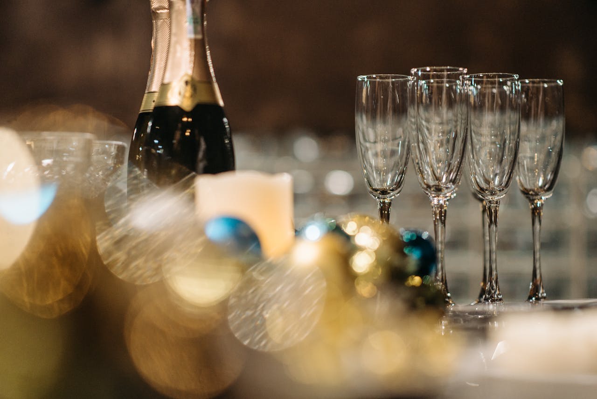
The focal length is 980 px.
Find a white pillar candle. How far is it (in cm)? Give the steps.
Pixel: (251, 204)
Endpoints: (195, 179), (293, 225)
Span in the image = √((293 - 195)² + (225 - 179)²) = 108 px
Physical span ≈ 9.0 cm
Distance from the camera = focal length × physical span / span in the image = 980 × 9.0 / 108 = 81.7 cm
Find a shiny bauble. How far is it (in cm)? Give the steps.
Pixel: (373, 253)
Endpoints: (364, 215), (380, 287)
Span in the image = √((380 - 364)² + (287 - 215)²) = 74 px
Physical span ≈ 5.3 cm
Distance from the camera = focal length × physical span / span in the image = 980 × 5.3 / 74 = 70.2 cm
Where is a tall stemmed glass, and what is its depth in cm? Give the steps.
Pixel: (439, 145)
Endpoints: (437, 68), (447, 303)
Span in the image = √((447 - 437)² + (303 - 68)²) = 235 px
Physical span ≈ 23.6 cm
Distance from the camera = focal length × physical span / span in the image = 980 × 23.6 / 235 = 98.4 cm
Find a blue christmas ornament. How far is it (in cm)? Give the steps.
Pixel: (233, 236)
Endpoints: (206, 222), (261, 251)
Span in the image = √((261 - 206)² + (251 - 222)²) = 62 px
Physical span ≈ 4.2 cm
Distance from the camera = focal length × physical span / span in the image = 980 × 4.2 / 62 = 66.4 cm
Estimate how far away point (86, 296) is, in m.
0.511
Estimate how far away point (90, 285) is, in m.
0.516
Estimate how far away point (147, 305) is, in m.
0.511
